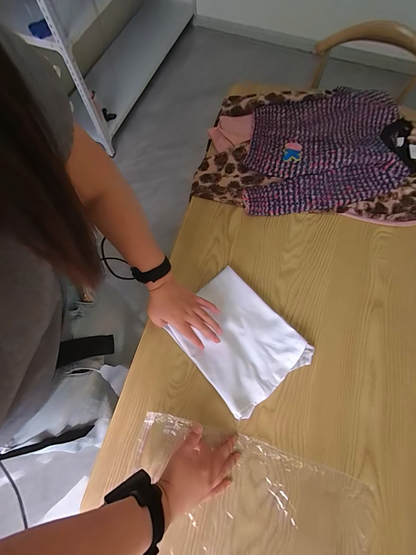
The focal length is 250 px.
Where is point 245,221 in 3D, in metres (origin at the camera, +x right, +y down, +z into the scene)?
(0.092, -0.136, 0.631)

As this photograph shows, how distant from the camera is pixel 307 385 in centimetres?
50.6

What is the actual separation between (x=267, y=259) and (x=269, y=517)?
477mm

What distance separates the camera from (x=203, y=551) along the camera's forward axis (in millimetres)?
395

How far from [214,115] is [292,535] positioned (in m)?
1.692

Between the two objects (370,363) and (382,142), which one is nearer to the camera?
(370,363)

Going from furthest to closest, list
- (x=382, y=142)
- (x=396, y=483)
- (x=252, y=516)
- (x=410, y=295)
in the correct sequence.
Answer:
1. (x=382, y=142)
2. (x=410, y=295)
3. (x=396, y=483)
4. (x=252, y=516)

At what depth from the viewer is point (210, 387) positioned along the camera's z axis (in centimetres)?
48.8

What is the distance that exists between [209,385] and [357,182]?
23.64 inches

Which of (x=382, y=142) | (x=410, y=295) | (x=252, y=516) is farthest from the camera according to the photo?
(x=382, y=142)

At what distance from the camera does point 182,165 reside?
159.2cm

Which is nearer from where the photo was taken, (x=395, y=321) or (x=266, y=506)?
(x=266, y=506)

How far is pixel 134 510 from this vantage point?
0.310 meters

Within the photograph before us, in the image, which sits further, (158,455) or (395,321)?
(395,321)

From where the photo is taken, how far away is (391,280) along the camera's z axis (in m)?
0.597

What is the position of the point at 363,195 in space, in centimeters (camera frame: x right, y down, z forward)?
(37.5, -19.7, 63.9)

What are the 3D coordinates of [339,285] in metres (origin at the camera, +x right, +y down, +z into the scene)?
(0.285, 0.018, 0.567)

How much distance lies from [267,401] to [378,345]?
0.847 feet

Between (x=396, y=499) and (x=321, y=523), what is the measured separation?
16.3 centimetres

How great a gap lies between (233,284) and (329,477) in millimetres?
375

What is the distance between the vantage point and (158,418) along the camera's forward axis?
455 mm

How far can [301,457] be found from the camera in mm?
446

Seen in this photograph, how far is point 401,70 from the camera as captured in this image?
80.59 inches
